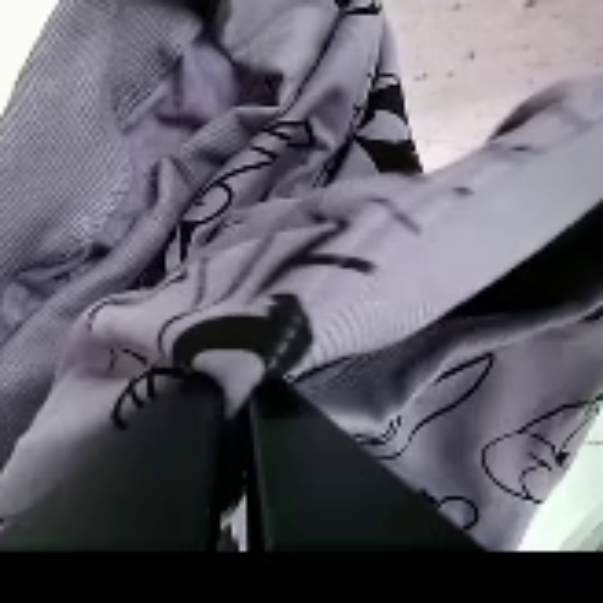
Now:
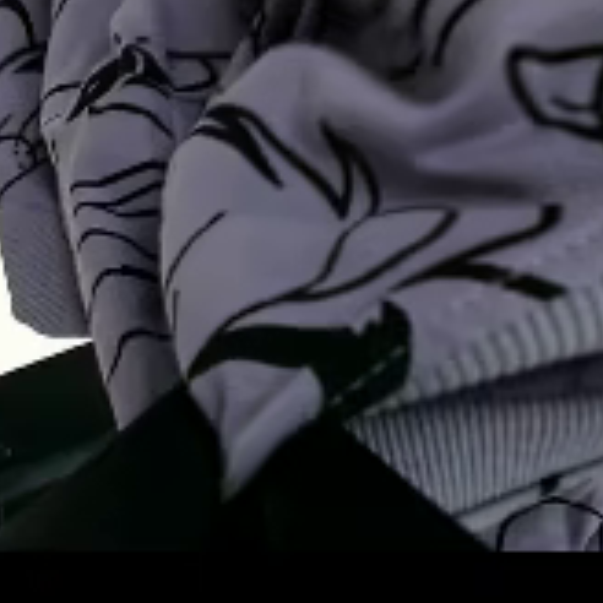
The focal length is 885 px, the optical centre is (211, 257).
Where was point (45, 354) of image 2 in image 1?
out of view
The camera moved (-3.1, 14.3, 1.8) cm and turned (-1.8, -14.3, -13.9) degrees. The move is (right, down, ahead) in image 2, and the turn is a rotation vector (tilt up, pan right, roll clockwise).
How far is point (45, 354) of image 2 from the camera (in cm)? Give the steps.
In image 1: out of view, so can't triangulate
Depth by eye ≈ 34.8 cm
